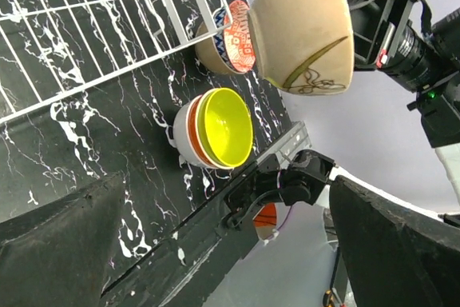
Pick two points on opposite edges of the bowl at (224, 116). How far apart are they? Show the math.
Actual span ≈ 11.6 cm
Opposite edges: (220, 88), (231, 166)
Apparent span = sqrt((231 - 220)^2 + (166 - 88)^2) = 79 px
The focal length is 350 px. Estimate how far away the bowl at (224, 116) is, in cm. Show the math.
Depth = focal length * actual span / apparent span = 350 * 11.6 / 79 = 51.4 cm
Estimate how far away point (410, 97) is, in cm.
74.3
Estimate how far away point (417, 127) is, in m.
0.758
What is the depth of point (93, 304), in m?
0.115
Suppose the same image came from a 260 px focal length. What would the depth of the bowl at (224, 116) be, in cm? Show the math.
Depth = focal length * actual span / apparent span = 260 * 11.6 / 79 = 38.2 cm
